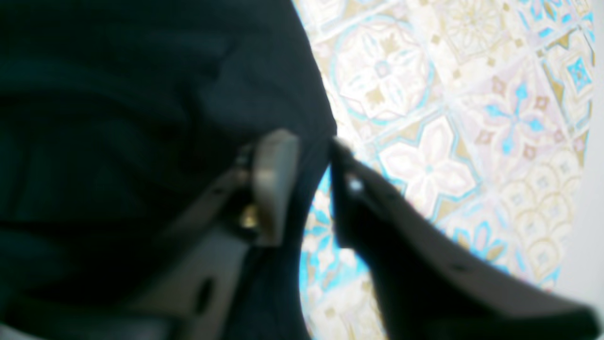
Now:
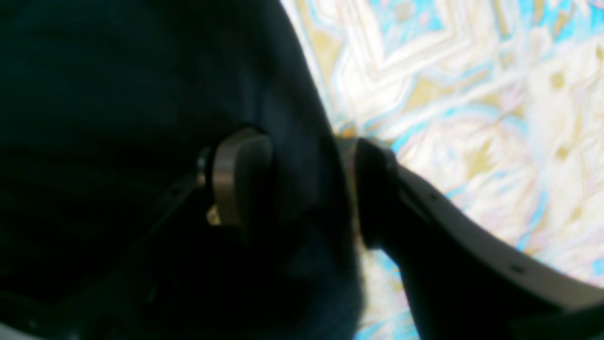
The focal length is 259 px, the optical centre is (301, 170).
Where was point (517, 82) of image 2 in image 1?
out of view
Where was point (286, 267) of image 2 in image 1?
[281, 87]
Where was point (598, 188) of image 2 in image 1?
[470, 47]
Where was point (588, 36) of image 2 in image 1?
out of view
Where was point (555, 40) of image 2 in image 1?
out of view
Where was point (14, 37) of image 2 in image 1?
out of view
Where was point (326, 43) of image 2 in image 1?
out of view
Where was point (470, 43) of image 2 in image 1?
out of view
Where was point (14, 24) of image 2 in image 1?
out of view
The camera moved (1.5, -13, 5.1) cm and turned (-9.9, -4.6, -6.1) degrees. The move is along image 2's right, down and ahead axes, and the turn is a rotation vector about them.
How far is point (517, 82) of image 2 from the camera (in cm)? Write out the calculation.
Same point in image 1: out of view, so can't triangulate
Depth by eye: about 12.0 cm
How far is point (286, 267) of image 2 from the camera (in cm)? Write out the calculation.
Same point in image 1: (281, 87)
Lens distortion: small
Corrected for the turn = (281, 87) rotated by (9.9, 4.6, 6.1) degrees = (313, 34)
Disparity in y = 34 - 267 = -233 px
Pixels from centre = 34 - 170 = -136 px
Depth = (focal length * move down - pixels from centre * move ahead) / disparity = (259 * (-13) - (-136) * 5.1) / (-233) = (-3367 - (-693.6)) / (-233) = -2673.4 / (-233) = 11.5 cm
